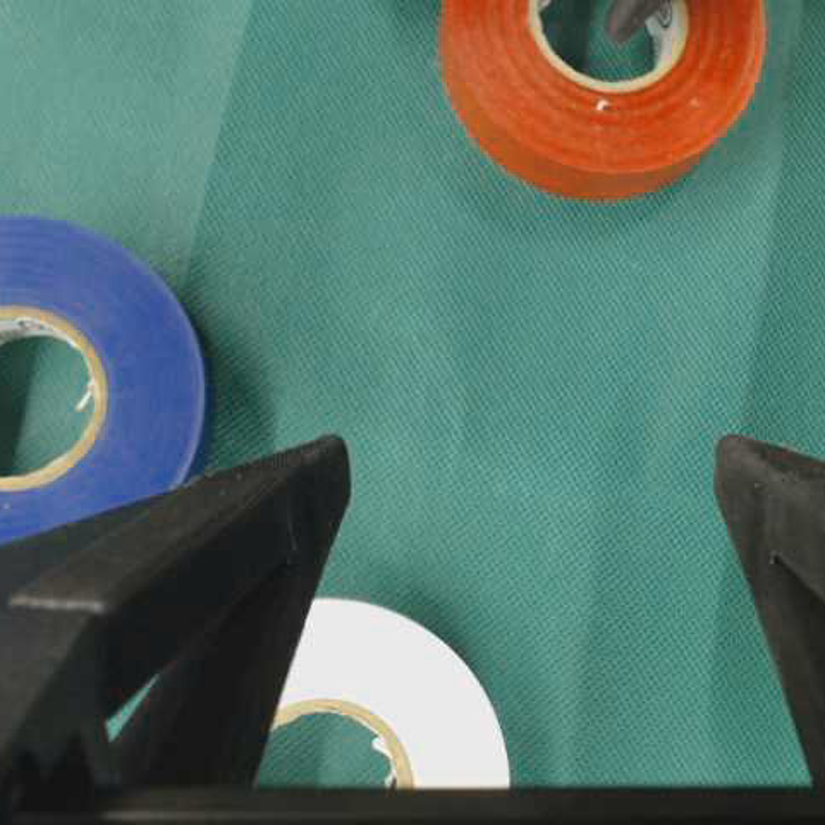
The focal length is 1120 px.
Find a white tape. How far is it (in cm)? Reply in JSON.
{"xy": [368, 666], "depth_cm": 22.6}
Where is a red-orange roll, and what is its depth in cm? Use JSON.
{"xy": [578, 136], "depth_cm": 24.6}
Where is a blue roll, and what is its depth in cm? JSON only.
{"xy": [59, 282], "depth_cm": 22.7}
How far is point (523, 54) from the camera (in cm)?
24.5
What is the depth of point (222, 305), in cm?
24.9
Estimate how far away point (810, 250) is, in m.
0.27
